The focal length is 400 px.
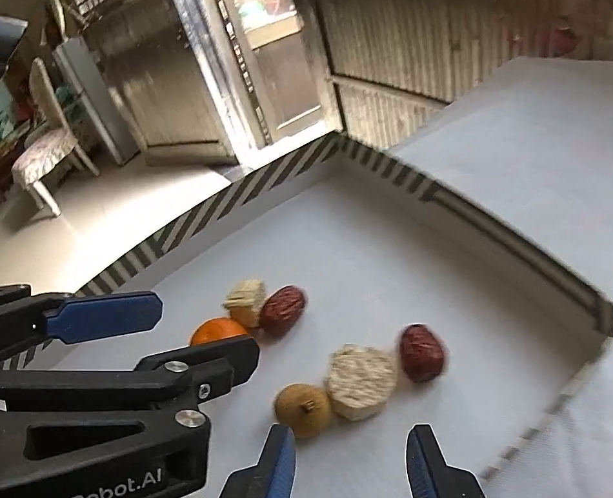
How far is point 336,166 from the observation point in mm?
288

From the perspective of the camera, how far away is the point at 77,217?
7.243 ft

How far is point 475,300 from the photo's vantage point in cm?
18.7

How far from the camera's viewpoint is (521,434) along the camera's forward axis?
5.28 inches

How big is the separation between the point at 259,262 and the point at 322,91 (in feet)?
3.320

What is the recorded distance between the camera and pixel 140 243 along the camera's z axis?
24.1 cm

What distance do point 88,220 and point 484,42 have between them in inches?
86.76

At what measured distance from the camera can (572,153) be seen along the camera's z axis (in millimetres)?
263

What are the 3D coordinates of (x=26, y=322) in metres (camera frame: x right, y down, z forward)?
(-0.109, 0.021, 0.124)

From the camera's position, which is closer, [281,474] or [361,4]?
[281,474]

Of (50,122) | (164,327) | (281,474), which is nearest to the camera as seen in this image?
(281,474)

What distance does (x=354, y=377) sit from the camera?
155mm

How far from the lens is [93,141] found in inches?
103.90

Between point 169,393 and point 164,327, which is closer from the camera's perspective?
point 169,393

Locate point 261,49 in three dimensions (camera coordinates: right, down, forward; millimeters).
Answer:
(-233, -977, 1748)

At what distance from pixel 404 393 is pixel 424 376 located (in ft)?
0.046

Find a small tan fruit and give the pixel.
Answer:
(304, 409)

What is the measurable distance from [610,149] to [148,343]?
0.380 m
